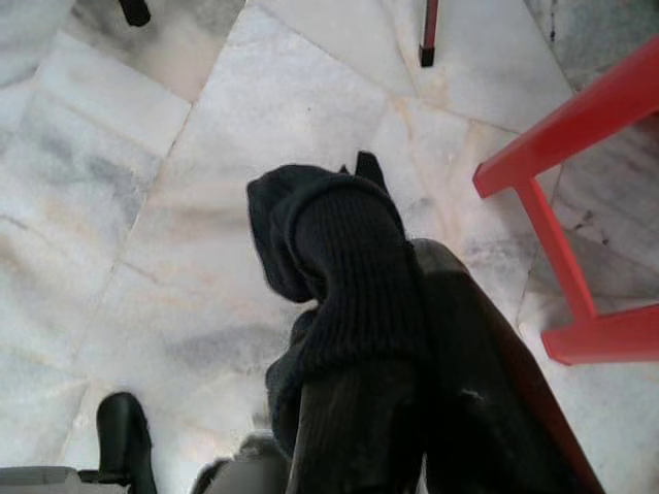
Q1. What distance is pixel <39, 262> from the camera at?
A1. 69.2 cm

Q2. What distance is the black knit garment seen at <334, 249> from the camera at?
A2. 7.1 cm

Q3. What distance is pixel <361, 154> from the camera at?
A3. 70.5 cm

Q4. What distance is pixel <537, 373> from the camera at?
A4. 6.4 cm

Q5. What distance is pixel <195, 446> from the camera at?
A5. 63.2 cm

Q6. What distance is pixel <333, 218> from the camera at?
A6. 7.7 cm

